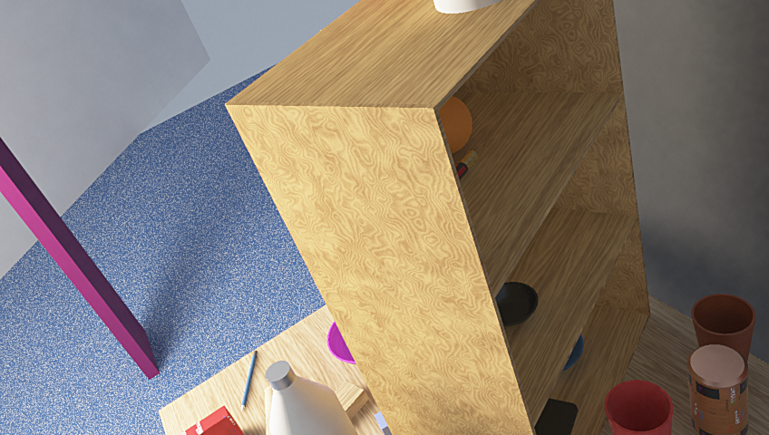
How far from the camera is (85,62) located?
15.541 feet

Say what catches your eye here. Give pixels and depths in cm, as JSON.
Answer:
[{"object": "bowl", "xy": [516, 303], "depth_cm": 84.6}, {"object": "cup", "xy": [724, 321], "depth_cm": 89.9}]

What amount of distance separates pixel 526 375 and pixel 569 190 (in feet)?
1.028

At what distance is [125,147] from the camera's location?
5015mm

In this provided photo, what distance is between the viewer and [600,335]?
101.7cm

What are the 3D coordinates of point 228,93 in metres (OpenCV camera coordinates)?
(-1.272, -1.007, 5.279)

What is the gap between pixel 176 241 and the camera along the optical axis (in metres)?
3.594

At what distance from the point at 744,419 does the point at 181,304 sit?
106.09 inches

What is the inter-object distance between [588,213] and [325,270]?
434mm

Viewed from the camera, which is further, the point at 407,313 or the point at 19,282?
the point at 19,282

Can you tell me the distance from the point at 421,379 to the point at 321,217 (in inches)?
9.57

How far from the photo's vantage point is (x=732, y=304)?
2.881 ft

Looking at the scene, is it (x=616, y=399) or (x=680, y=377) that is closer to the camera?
(x=616, y=399)

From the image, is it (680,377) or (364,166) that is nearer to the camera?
(364,166)

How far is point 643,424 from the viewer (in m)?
0.843

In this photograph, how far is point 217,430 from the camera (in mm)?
1048

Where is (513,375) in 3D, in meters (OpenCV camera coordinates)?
(0.129, 0.158, 0.650)

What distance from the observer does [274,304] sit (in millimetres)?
2867
